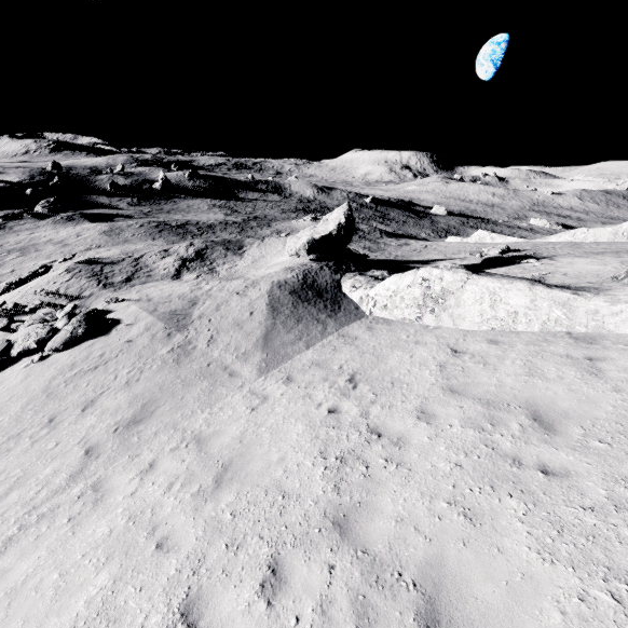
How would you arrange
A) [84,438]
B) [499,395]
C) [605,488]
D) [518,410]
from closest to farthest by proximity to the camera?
1. [605,488]
2. [518,410]
3. [499,395]
4. [84,438]

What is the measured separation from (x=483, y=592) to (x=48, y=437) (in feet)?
34.4

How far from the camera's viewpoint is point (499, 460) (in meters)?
5.46

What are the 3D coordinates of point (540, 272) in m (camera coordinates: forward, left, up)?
(17.29, -11.35, 2.06)

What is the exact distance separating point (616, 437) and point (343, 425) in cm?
464

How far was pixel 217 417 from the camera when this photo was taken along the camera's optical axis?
29.4 ft

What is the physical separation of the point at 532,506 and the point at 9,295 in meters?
26.8

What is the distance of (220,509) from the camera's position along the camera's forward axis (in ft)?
19.1

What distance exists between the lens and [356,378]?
929 cm

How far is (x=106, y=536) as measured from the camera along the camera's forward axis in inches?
229

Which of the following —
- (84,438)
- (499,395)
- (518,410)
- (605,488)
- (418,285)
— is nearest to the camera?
(605,488)

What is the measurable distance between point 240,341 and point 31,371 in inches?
307

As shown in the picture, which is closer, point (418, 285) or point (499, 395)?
point (499, 395)

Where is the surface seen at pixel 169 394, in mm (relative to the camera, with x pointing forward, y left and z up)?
(10170, 4252, -2386)

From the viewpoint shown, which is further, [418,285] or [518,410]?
[418,285]

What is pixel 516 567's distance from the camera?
388 cm

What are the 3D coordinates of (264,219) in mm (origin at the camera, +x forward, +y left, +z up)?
(62830, 8836, 16925)

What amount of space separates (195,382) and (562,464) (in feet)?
30.4

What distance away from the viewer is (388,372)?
9.25 meters

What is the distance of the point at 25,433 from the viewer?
958 centimetres

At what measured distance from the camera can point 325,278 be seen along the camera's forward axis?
55.3 feet

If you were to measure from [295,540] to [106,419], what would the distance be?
6961 mm

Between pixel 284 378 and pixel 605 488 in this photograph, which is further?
pixel 284 378
